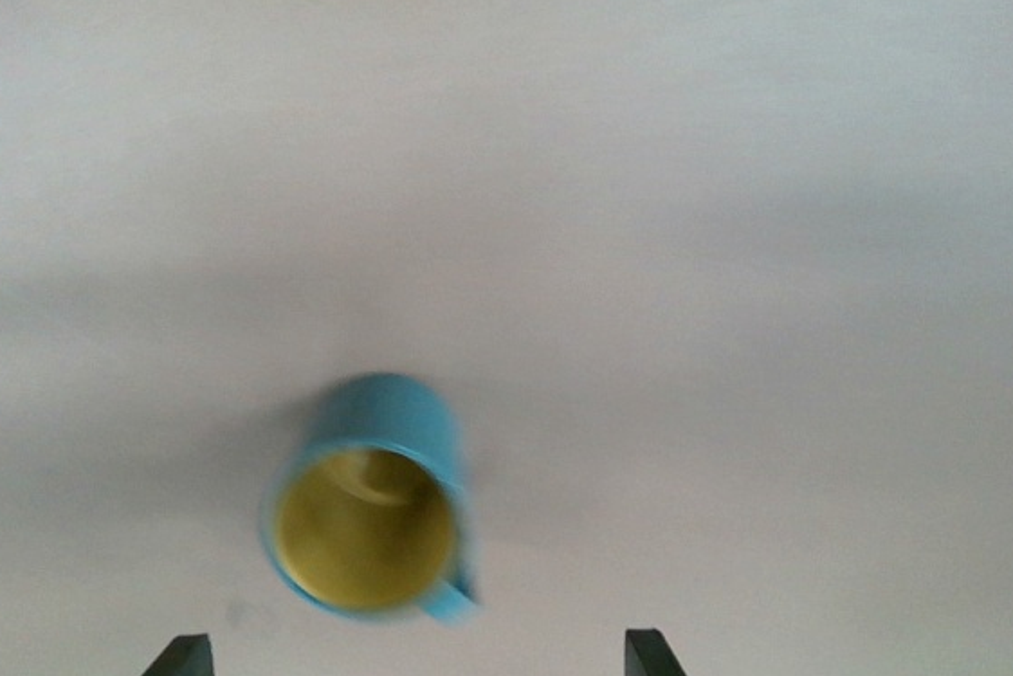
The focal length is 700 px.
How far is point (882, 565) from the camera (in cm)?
40.7
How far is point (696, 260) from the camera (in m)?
0.347
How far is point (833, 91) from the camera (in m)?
0.322
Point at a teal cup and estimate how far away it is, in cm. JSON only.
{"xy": [365, 530], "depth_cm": 35.1}
